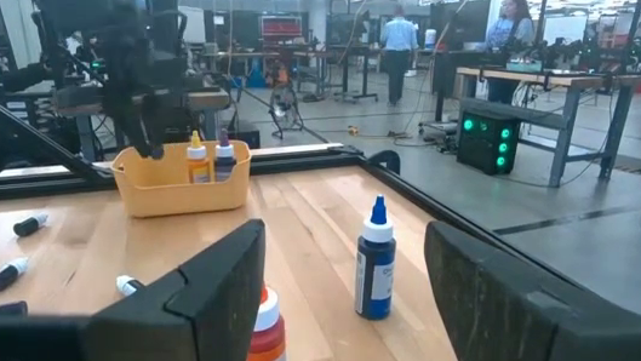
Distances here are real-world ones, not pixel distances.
how far is it pixel (241,355) to pixel (428,291) Answer: The distance is about 36.4 centimetres.
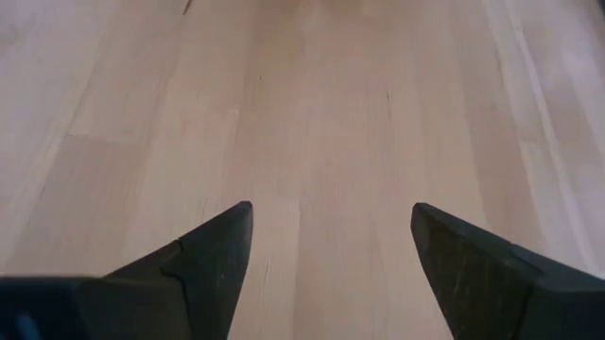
how far is it pixel (267,125) to pixel (85,38) Answer: The distance is about 13.3 centimetres.
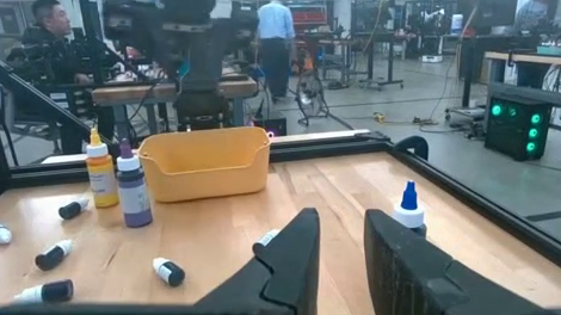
how far is it pixel (333,277) to pixel (304,162) Answer: The distance is about 38.8 centimetres.
